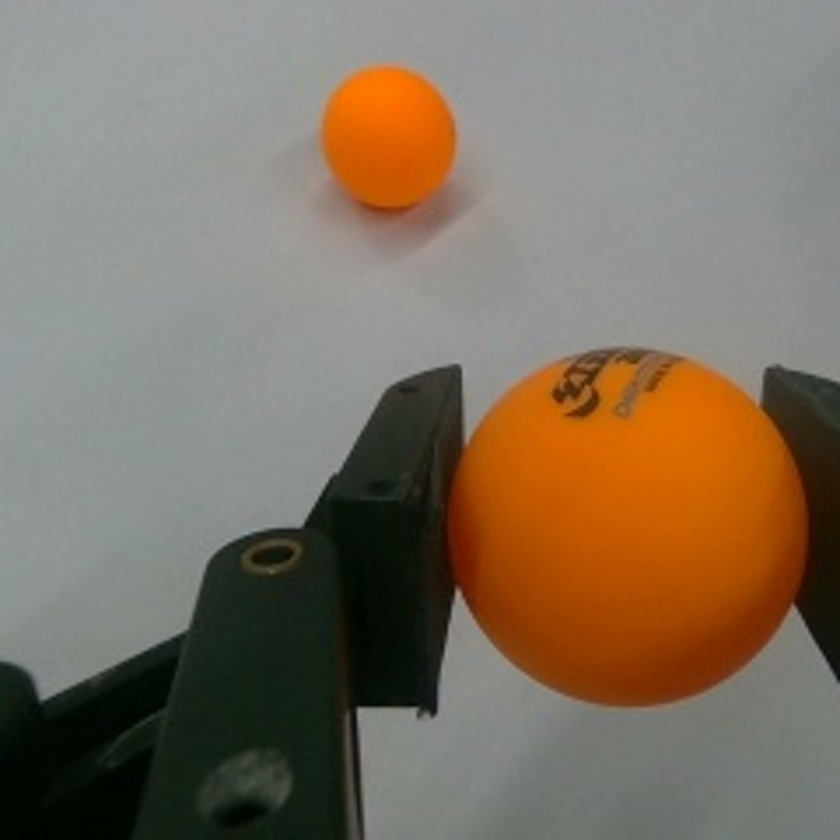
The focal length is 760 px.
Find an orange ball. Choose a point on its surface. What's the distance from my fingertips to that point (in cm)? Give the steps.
Where the fingertips would meet: pixel (604, 463), depth ≈ 11.2 cm
Orange ball: pixel (631, 516), depth ≈ 7.8 cm
Forward = object depth - fingertip depth = 7.8 - 11.2 = -3.4 cm
Right of the fingertips ≈ -0.1 cm
Down from the fingertips ≈ 0.3 cm
Distance = √(forward² + right² + down²) = √((-3.4)² + (-0.1)² + 0.3²) = 3.4 cm
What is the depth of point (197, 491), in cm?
18.7
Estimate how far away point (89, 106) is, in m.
0.247
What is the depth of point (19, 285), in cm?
21.1
